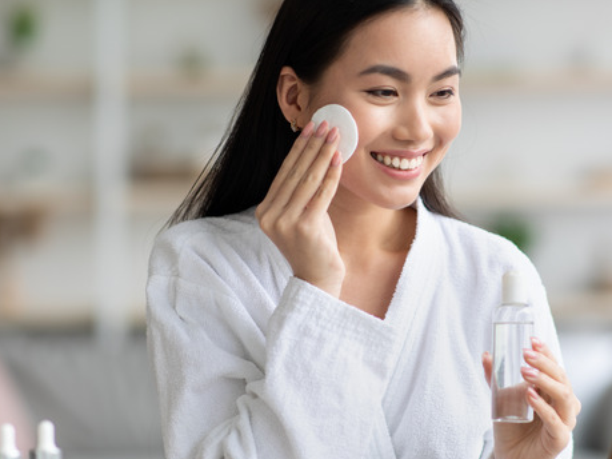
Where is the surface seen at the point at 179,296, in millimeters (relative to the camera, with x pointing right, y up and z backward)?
(-158, -84, -1528)

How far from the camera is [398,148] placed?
148 centimetres

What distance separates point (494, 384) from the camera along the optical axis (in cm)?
131

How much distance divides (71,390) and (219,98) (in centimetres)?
158

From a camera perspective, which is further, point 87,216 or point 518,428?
point 87,216

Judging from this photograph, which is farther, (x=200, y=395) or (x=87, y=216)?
(x=87, y=216)

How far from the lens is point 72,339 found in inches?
205

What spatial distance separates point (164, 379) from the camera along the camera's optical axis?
1499 millimetres

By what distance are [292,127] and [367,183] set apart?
0.15m

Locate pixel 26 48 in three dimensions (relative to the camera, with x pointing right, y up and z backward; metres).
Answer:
(-1.20, 0.77, -5.23)

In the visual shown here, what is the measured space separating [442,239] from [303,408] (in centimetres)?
40

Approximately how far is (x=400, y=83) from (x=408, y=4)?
10 centimetres

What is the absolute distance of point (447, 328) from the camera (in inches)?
63.1

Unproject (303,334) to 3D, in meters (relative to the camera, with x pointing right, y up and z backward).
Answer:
(0.00, -0.12, -1.41)

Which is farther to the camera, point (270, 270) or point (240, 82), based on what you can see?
point (240, 82)

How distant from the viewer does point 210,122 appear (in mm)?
5259

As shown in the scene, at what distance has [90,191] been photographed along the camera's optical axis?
17.0ft

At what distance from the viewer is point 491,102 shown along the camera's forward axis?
206 inches

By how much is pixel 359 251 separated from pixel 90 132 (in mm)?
3848

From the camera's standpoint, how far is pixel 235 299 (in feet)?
4.99

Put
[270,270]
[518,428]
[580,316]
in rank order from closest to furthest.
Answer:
[518,428]
[270,270]
[580,316]

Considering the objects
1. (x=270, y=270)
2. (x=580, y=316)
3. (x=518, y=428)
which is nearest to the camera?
(x=518, y=428)

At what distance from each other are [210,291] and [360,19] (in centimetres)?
38
